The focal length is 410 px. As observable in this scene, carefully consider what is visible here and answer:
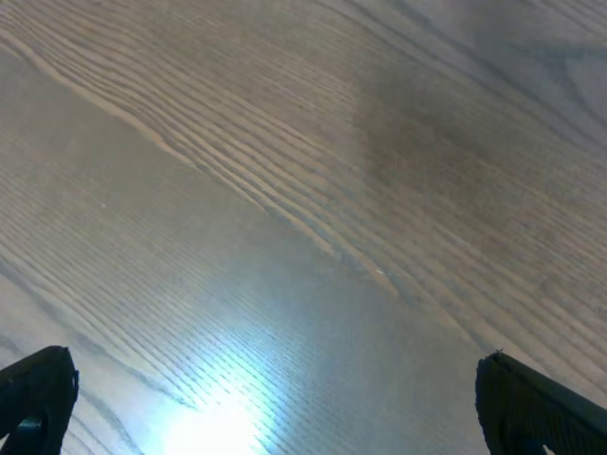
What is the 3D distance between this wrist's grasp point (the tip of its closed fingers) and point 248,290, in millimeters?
281

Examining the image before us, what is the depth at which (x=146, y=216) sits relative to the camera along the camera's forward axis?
0.386m

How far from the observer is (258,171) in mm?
384

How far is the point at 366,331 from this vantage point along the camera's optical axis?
0.360 metres

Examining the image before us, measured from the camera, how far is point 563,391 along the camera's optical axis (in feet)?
0.250

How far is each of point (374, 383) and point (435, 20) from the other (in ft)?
1.095

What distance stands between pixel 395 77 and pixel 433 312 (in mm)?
215

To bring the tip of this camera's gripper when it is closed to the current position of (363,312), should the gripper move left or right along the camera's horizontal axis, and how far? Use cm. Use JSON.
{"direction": "right", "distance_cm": 5.9}

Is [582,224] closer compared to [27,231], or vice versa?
[582,224]

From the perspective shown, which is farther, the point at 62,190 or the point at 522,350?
the point at 62,190

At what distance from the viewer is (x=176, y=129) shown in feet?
1.296

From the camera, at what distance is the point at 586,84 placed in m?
0.373

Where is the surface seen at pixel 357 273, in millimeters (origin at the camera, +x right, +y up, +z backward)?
(47, -41, -367)

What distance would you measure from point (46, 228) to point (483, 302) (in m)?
0.416

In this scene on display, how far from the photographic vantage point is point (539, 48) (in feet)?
1.244

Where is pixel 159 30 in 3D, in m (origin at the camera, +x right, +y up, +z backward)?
(-0.147, 0.201, -0.409)

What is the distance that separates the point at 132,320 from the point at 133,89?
0.230 meters

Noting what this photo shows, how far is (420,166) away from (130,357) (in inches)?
12.51

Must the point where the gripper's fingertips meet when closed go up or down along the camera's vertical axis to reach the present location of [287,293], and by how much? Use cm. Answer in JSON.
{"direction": "down", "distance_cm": 2.6}

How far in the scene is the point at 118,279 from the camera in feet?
1.250

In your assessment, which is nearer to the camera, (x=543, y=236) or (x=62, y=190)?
(x=543, y=236)

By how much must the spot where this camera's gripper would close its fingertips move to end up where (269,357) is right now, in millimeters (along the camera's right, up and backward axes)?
(-23, -81, -268)

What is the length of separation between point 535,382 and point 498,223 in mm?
313

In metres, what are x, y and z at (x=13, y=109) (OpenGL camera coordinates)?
(-0.307, 0.125, -0.411)

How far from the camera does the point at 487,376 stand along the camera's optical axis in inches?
3.69
